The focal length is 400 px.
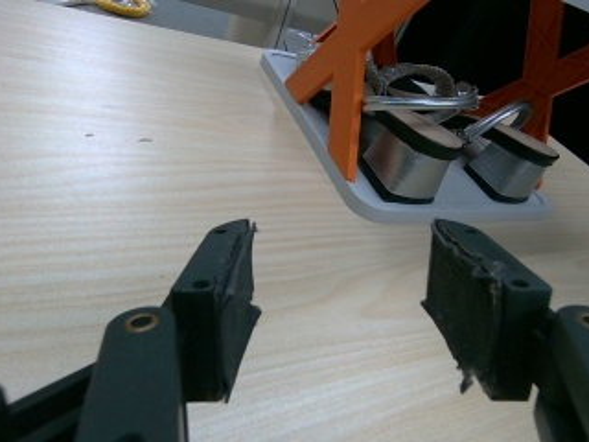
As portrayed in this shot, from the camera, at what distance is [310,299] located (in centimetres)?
21.3

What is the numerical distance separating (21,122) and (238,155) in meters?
0.131

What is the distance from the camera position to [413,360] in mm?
207

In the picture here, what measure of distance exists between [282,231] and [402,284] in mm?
82

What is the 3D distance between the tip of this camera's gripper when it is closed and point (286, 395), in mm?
91

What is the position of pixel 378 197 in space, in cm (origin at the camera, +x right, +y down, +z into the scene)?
(6.1, -1.7, 28.9)

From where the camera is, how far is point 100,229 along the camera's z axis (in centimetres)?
20.2

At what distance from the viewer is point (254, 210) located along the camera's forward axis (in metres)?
0.251

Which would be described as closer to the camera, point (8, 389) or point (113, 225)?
point (8, 389)

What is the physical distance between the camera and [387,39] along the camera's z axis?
0.459 m

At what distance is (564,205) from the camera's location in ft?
1.419

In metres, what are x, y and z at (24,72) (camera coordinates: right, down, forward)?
(-0.183, -0.101, 0.276)

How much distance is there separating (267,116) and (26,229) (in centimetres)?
21.1

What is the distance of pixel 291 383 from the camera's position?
17.6 centimetres

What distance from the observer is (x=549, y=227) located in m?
0.378

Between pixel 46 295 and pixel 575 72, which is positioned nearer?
pixel 46 295

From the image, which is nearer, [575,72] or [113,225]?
[113,225]

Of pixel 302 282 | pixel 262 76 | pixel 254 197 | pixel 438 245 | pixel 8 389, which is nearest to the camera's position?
pixel 438 245

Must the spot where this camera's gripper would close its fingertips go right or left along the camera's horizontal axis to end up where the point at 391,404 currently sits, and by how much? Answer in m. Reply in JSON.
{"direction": "right", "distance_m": 0.032}

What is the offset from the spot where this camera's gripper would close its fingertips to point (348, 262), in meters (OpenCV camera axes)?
(0.020, 0.018, 0.132)

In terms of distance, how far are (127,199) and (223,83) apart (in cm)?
18.2

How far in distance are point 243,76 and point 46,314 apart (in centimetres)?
29.4

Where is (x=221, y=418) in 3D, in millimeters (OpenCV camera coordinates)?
(-28, 77, 156)

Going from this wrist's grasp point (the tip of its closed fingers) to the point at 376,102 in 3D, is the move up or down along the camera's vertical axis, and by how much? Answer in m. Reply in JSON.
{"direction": "up", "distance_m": 0.086}

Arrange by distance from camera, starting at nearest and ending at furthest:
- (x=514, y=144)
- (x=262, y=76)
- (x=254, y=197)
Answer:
(x=254, y=197) → (x=514, y=144) → (x=262, y=76)

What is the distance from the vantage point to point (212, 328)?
73 millimetres

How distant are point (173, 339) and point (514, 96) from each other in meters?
0.444
